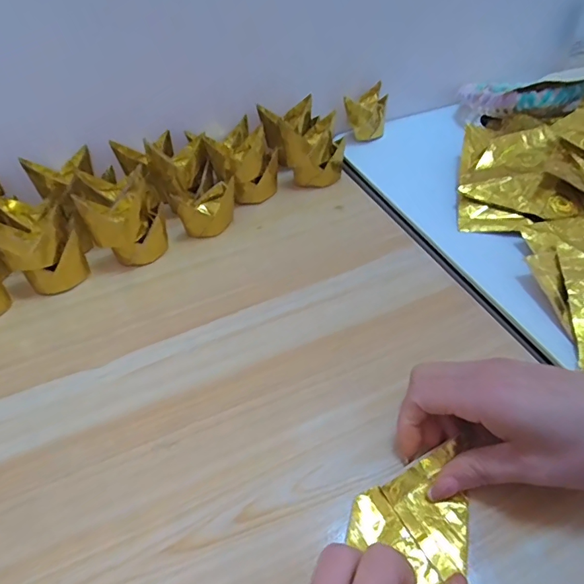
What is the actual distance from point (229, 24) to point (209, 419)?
76.4 cm

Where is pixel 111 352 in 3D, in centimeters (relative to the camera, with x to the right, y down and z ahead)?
(-13.6, 4.5, 34.1)

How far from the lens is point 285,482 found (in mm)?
261

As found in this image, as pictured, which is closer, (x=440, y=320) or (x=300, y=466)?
(x=300, y=466)

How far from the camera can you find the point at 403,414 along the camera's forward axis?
9.98 inches

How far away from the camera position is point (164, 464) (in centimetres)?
27.6

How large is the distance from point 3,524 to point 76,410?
7.4 cm

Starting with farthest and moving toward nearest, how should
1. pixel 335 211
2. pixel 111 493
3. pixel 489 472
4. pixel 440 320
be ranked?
pixel 335 211 → pixel 440 320 → pixel 111 493 → pixel 489 472

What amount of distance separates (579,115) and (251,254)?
33.1 cm

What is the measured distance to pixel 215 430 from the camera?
0.288 m

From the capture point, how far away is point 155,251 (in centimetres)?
40.1

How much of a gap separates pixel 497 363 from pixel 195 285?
241mm

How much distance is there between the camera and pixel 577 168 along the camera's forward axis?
1.311ft

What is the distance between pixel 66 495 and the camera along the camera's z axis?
0.265 meters

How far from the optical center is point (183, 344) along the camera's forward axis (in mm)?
337

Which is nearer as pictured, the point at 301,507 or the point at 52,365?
the point at 301,507

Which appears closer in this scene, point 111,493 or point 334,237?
point 111,493

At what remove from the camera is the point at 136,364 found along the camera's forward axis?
1.082 ft

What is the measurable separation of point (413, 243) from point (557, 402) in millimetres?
203

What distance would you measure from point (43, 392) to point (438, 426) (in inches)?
10.49

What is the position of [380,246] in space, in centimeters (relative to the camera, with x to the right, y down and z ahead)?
(7.7, -3.9, 39.6)

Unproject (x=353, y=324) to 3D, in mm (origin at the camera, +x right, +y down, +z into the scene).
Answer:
(46, 24, 337)

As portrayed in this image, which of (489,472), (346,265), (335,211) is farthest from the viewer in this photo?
(335,211)
